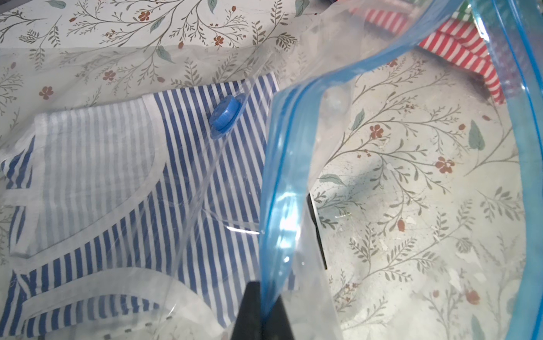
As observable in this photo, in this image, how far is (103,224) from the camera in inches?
10.10

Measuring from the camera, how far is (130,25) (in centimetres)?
31.5

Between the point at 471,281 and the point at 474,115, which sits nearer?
the point at 471,281

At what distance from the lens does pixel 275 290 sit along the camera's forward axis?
9.0cm

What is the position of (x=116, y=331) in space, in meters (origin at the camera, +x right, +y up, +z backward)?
(-0.139, -0.133, -0.237)

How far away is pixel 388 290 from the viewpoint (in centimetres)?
25.4

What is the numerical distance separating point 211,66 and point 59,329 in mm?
284

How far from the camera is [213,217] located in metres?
0.260

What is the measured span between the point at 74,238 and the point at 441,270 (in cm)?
35.4

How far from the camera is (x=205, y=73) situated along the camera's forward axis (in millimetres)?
301

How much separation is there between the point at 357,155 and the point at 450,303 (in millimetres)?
147

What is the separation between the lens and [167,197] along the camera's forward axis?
264 millimetres

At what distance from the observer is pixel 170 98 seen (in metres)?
0.287

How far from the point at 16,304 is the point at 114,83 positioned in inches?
8.80

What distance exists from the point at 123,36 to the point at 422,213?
0.395 metres

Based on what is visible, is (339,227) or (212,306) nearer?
(212,306)

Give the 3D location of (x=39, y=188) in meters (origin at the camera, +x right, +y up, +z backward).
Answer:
(-0.243, -0.017, -0.263)

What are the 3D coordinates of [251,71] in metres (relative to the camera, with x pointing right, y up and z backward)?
(-0.024, 0.111, -0.303)

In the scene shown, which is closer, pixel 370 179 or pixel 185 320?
pixel 185 320

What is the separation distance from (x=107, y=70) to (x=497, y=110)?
45.7 cm

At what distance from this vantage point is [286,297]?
0.230 metres
